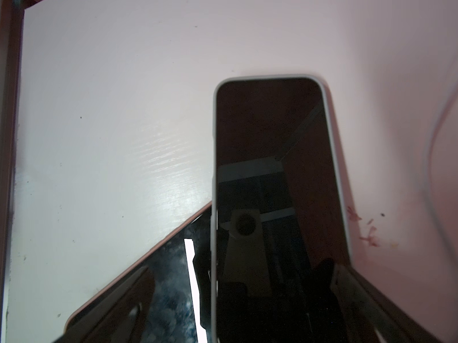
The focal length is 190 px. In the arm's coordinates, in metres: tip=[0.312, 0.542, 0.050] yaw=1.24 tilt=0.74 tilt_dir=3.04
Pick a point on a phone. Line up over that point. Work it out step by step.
Phone: pixel (278, 235)
Spot straight below the gripper: (250, 267)
Error right in the image ≈ 0.018 m
Error up in the image ≈ 0.018 m
Image right, in the arm's axes = (cos(yaw), sin(yaw)) = (cos(1.24), sin(1.24)) = (0.325, 0.946)
Image up, in the arm's axes = (-sin(yaw), cos(yaw)) = (-0.946, 0.325)
Move = error right × image right + error up × image up = 0.018 × (0.325, 0.946) + 0.018 × (-0.946, 0.325) = (-0.011, 0.023) m
New position = tip + move = (0.312, 0.542) + (-0.011, 0.023) = (0.301, 0.565) m
Distance to move = √((-0.011)² + 0.023²) = 0.025 m
Lined up to begin with (within 0.02 m)? 0.025 ≥ 0.02, so no
